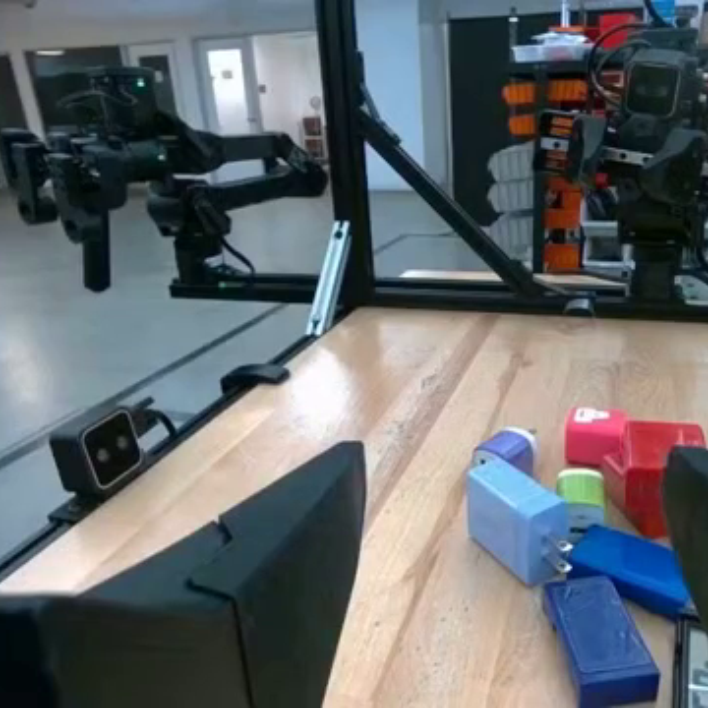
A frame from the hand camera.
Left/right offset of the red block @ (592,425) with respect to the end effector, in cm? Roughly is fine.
right 9 cm
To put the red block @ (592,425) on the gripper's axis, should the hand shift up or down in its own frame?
down
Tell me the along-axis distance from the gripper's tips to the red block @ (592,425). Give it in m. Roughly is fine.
approx. 0.29 m
